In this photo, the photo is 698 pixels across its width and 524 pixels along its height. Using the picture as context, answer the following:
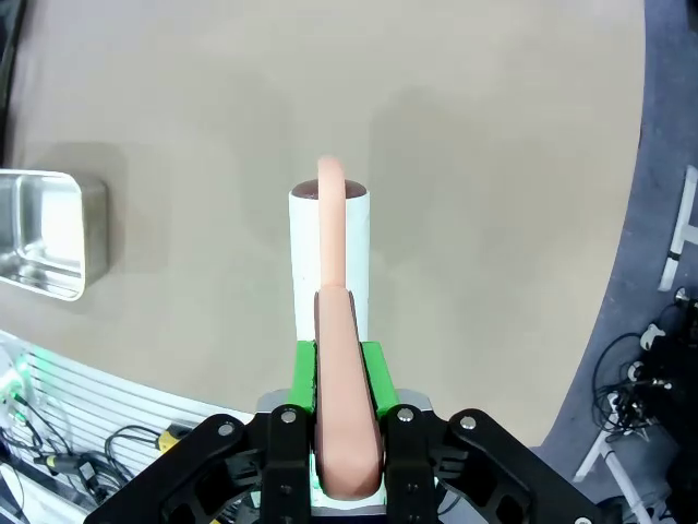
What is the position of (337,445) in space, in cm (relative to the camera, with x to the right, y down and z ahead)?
(-0.3, 4.6, 9.6)

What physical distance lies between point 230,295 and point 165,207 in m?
0.108

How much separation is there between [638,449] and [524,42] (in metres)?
1.587

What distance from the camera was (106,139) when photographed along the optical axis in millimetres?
337

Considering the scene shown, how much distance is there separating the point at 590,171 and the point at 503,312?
0.160 metres

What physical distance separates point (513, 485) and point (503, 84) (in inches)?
12.63

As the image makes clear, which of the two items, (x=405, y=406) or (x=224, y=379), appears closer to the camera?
(x=405, y=406)

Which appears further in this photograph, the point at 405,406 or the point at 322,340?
the point at 322,340

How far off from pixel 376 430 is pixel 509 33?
0.340 meters

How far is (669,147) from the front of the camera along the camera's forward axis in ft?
2.517

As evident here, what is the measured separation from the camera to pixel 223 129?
1.081 feet

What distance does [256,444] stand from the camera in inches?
3.79

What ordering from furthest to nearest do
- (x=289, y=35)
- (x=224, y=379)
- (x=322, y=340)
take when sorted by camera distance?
(x=224, y=379) → (x=289, y=35) → (x=322, y=340)

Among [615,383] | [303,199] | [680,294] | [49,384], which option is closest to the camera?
[303,199]

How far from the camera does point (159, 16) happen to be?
0.984 feet

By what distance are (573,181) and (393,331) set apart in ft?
0.728

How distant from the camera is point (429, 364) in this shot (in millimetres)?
379

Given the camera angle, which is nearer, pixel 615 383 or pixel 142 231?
pixel 142 231

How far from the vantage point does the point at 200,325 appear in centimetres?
38.4

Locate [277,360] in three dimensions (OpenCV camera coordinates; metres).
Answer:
(-0.073, 0.093, 0.388)

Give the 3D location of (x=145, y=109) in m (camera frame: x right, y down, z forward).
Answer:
(-0.199, -0.154, 0.328)

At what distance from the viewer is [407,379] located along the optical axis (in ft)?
1.263

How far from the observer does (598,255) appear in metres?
0.337
